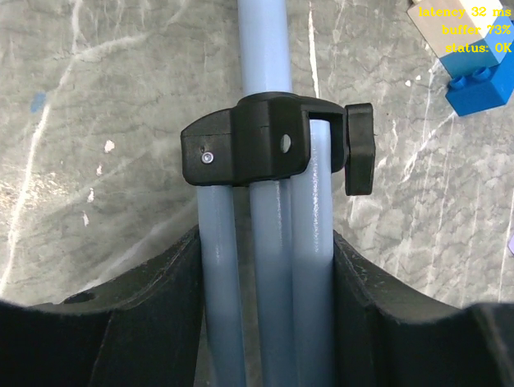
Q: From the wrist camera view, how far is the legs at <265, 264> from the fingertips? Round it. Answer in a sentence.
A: The legs at <265, 264> is located 3 centimetres from the end effector's fingertips.
